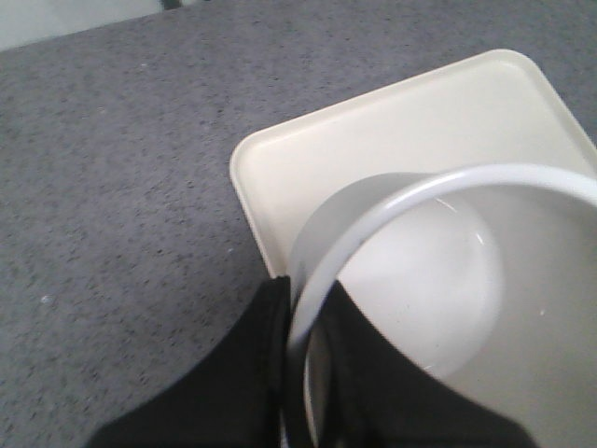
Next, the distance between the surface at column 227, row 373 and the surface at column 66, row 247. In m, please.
0.335 m.
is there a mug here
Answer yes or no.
Yes.
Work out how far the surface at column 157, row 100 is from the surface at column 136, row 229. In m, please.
0.124 m.
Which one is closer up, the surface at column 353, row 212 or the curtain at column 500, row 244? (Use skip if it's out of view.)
skip
